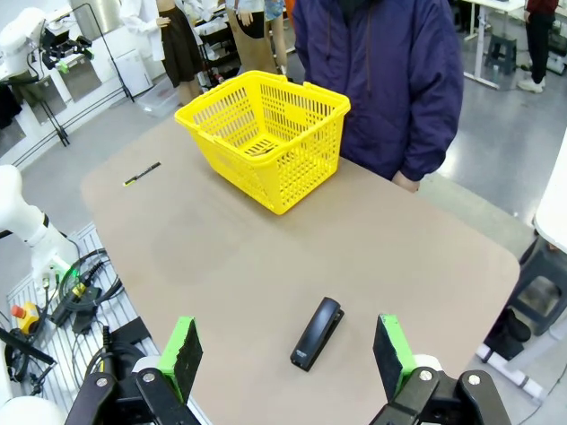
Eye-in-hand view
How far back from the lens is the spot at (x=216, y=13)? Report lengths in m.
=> Roughly 2.690 metres from the viewpoint.
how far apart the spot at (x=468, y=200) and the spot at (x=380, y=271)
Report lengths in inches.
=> Best guess: 58.5 inches.
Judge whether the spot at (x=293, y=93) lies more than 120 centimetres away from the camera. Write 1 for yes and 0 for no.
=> 0
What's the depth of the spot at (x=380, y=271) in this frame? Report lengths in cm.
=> Looks like 56.9 centimetres.
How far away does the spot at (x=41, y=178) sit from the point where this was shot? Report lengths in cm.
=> It's 301.3 centimetres away.
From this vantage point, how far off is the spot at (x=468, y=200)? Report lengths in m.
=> The spot at (x=468, y=200) sits about 1.720 metres away.
